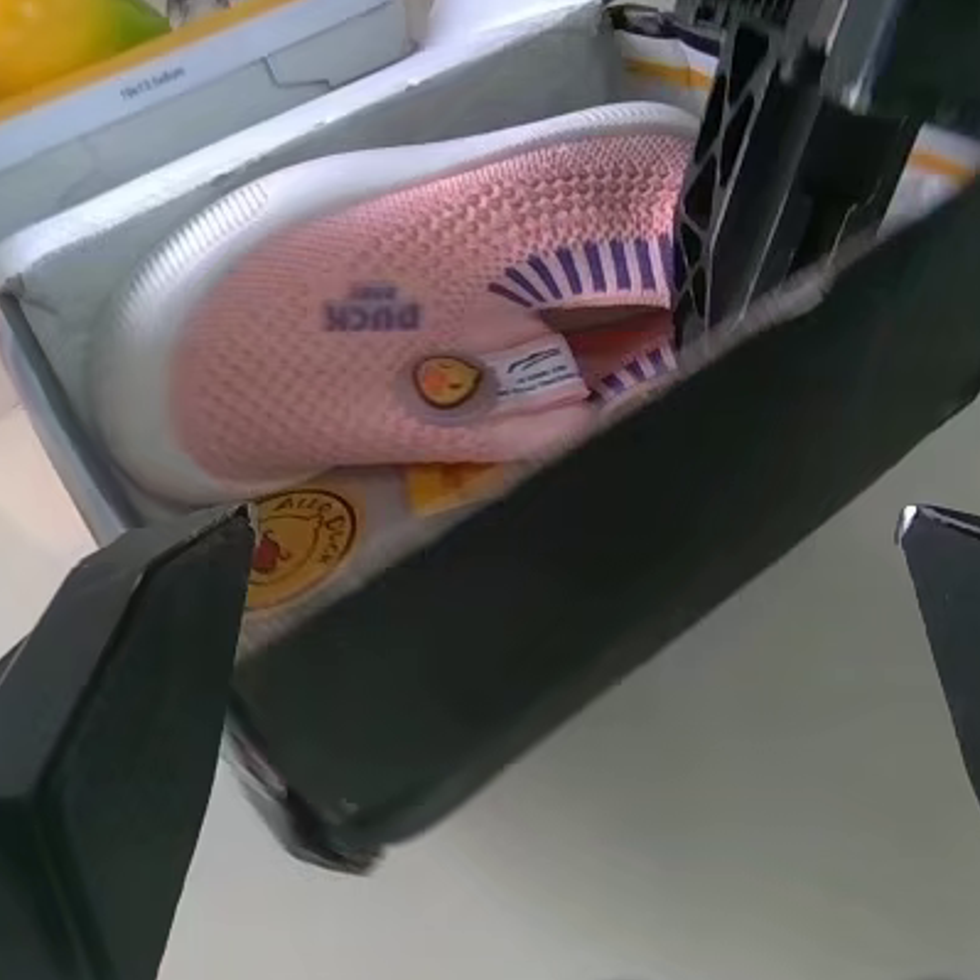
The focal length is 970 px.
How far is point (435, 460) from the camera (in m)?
0.23
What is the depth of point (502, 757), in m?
0.15
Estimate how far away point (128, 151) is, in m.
0.27
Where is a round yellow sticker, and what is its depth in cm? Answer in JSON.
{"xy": [310, 526], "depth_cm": 22.5}
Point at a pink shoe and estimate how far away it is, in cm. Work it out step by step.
Pixel: (440, 303)
Opposite edges: (92, 369), (669, 265)
Apparent span = √((669 − 92)² + (369 − 265)²) = 586 px
Physical span ≈ 13.6 cm
Distance from the camera = focal length × physical span ÷ apparent span = 970 × 13.6 ÷ 586 = 22.5 cm
